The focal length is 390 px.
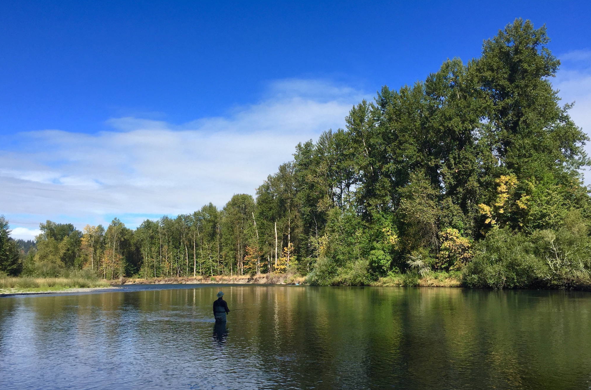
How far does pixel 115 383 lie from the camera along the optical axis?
37.8ft

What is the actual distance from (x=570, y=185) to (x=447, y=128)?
685 inches

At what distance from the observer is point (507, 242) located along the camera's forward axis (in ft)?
144

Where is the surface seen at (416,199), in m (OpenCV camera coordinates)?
(16.72, 0.58, 54.34)

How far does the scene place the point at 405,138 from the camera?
60.0 meters

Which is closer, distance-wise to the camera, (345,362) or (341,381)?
(341,381)

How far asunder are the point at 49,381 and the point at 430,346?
13.2 metres

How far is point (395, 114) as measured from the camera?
66.2 m

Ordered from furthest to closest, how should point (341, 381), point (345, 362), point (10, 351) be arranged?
point (10, 351) > point (345, 362) > point (341, 381)

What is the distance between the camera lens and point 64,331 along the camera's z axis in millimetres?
20934

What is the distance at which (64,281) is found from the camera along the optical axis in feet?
216

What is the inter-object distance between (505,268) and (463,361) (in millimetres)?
33595

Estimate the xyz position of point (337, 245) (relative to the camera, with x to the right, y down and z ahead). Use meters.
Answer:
(7.56, 9.12, 70.20)

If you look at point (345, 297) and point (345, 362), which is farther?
point (345, 297)

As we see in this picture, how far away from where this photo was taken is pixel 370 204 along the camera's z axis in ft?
236

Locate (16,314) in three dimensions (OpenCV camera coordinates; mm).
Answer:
(-20077, 8624, 28219)

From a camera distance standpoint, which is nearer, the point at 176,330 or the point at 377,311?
the point at 176,330

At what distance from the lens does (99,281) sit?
248ft

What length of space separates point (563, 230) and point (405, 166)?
24757 mm

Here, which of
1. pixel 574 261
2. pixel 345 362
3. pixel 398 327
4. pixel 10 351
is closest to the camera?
pixel 345 362

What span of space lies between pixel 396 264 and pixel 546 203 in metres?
22.9

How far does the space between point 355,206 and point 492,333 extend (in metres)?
57.5

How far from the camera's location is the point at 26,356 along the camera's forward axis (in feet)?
50.0
